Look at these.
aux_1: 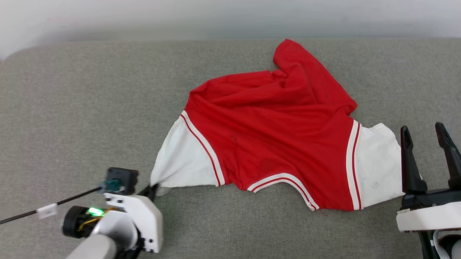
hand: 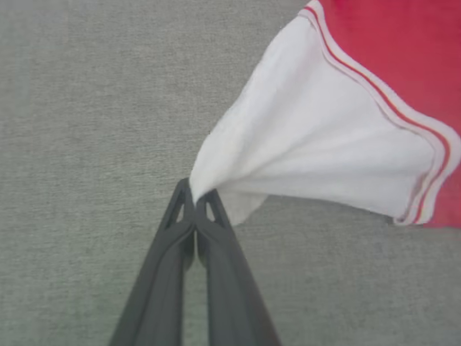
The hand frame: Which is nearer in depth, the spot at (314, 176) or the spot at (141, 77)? The spot at (314, 176).
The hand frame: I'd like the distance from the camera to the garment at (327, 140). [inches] 5.9 inches.
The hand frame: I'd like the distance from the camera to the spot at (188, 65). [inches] 7.1 inches.
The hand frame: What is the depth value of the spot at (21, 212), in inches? 5.7 inches.
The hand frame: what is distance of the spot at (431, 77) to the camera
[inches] 7.0 inches.
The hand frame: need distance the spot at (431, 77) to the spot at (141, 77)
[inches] 7.4 inches.
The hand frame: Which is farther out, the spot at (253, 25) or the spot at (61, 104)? The spot at (253, 25).
